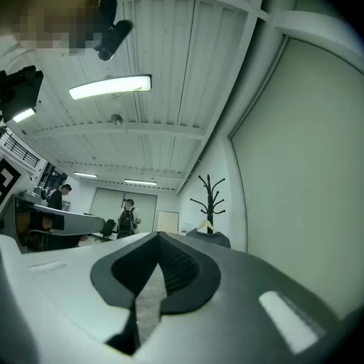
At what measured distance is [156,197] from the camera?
494.1 cm

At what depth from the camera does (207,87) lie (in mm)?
1254

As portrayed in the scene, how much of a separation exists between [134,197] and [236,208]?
4.555 meters

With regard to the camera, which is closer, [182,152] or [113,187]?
[182,152]

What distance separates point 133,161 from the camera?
315.2cm

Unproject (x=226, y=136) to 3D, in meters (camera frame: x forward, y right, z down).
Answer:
(1.745, 0.783, -0.778)

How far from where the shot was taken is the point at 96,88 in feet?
2.708

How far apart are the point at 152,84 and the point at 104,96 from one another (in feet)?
2.861

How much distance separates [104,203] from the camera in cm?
430.8

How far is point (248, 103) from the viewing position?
1156mm

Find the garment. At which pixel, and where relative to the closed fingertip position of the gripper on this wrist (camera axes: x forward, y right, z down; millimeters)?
(213, 236), offset (766, 301, 420)

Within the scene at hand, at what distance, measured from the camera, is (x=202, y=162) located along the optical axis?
8.279 ft

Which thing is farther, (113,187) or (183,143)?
(113,187)

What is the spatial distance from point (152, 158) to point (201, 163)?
1.387m

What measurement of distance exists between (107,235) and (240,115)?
5.983 metres

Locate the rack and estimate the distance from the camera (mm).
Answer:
(209, 195), 1121 mm

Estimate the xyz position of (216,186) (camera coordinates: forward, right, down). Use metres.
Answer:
(1.784, 0.575, 0.077)

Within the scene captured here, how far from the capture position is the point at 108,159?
2951mm

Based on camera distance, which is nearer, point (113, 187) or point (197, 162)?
point (197, 162)
